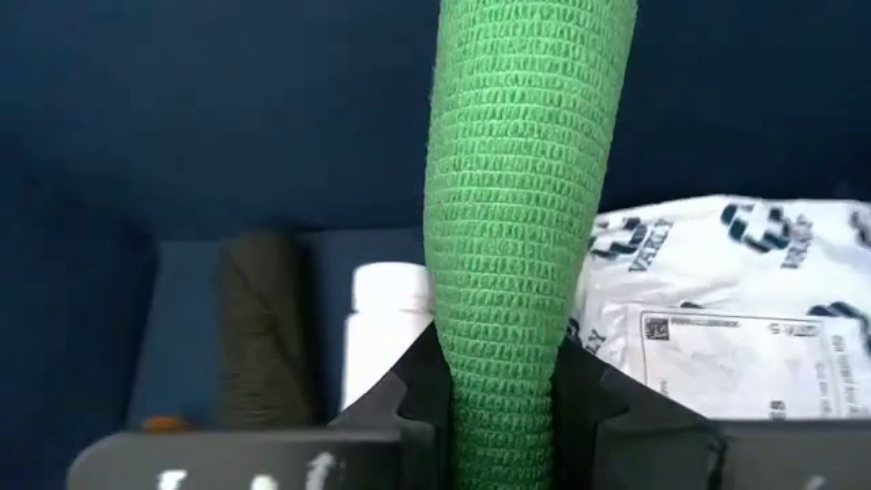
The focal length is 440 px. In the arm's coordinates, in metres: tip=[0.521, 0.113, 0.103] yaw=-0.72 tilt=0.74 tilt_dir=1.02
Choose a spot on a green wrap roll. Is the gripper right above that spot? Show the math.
Green wrap roll: at (524, 233)
Where the gripper would land: (479, 326)
Gap right in the picture ≈ 0.011 m
Gap up in the picture ≈ 0.007 m
Picture right, in the arm's axes = (cos(yaw), sin(yaw)) = (cos(-0.72), sin(-0.72)) = (0.752, -0.659)
Picture up, in the arm's axes = (-sin(yaw), cos(yaw)) = (0.659, 0.752)
Move = gap right × picture right + gap up × picture up = 0.011 × (0.752, -0.659) + 0.007 × (0.659, 0.752) = (0.013, -0.002) m
Target = tip + move = (0.521, 0.113) + (0.013, -0.002) = (0.534, 0.111) m
Distance to move = √(0.013² + (-0.002)²) = 0.013 m
Lined up (within 0.02 m)? 0.013 < 0.02, so yes
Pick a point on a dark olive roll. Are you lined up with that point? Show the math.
Dark olive roll: at (259, 339)
Where the gripper would land: (479, 326)
Gap right in the picture ≈ -0.096 m
Gap up in the picture ≈ 0.009 m (as if seen from straight overhead; perspective puts the point's pixel below the landing spot)
Picture right, in the arm's axes = (cos(yaw), sin(yaw)) = (cos(-0.72), sin(-0.72)) = (0.752, -0.659)
Picture up, in the arm's axes = (-sin(yaw), cos(yaw)) = (0.659, 0.752)
Move = gap right × picture right + gap up × picture up = -0.096 × (0.752, -0.659) + 0.009 × (0.659, 0.752) = (-0.066, 0.070) m
Target = tip + move = (0.521, 0.113) + (-0.066, 0.070) = (0.455, 0.183) m
Distance to move = √((-0.066)² + 0.070²) = 0.096 m
Lined up (within 0.02 m)? 0.096 ≥ 0.02, so no
